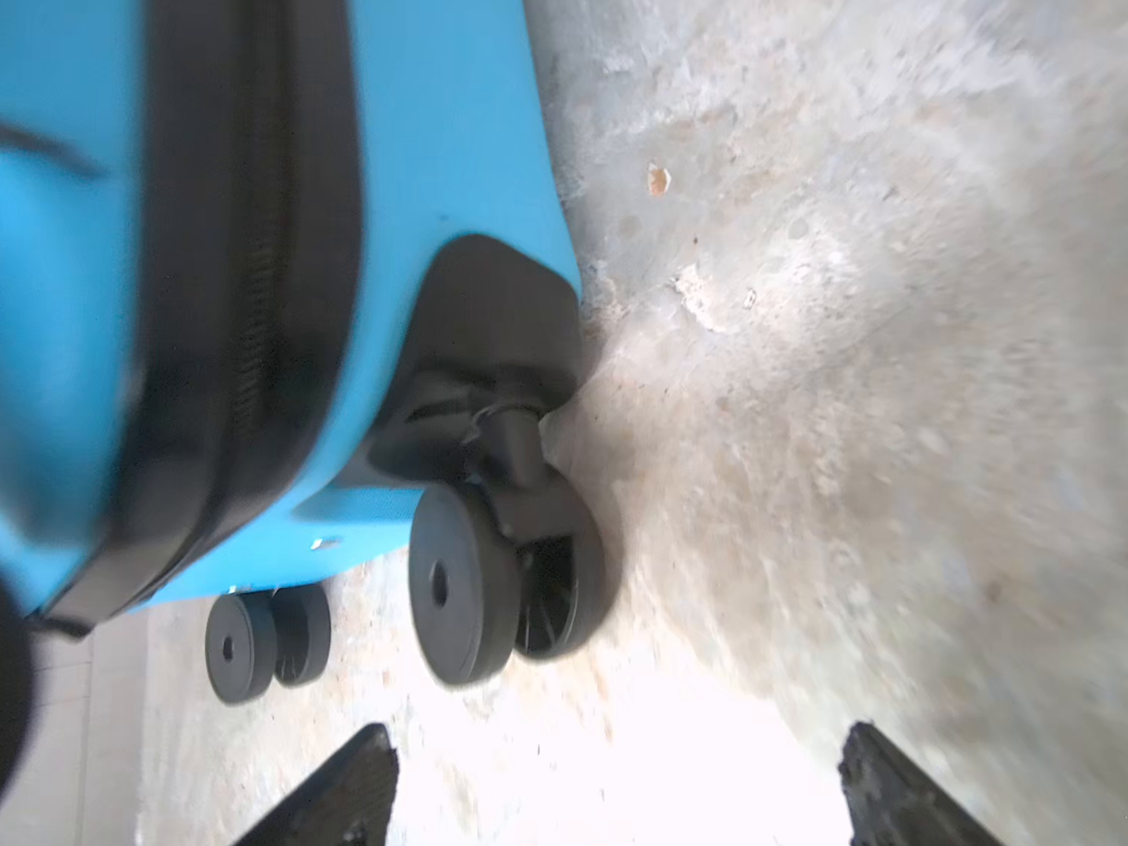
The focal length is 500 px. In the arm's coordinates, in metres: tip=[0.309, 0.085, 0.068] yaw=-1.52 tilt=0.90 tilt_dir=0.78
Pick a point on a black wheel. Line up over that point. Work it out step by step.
Black wheel: pixel (462, 555)
Where the gripper would land: (731, 687)
Error right in the image ≈ -0.059 m
Error up in the image ≈ 0.034 m
Image right, in the arm's axes = (cos(yaw), sin(yaw)) = (cos(-1.52), sin(-1.52)) = (0.051, -0.999)
Image up, in the arm's axes = (-sin(yaw), cos(yaw)) = (0.999, 0.051)
Move = error right × image right + error up × image up = -0.059 × (0.051, -0.999) + 0.034 × (0.999, 0.051) = (0.031, 0.061) m
Goal = tip + move = (0.309, 0.085) + (0.031, 0.061) = (0.340, 0.146) m
Length of the move = √(0.031² + 0.061²) = 0.068 m
Lined up before the move (within 0.02 m)? 0.068 ≥ 0.02, so no
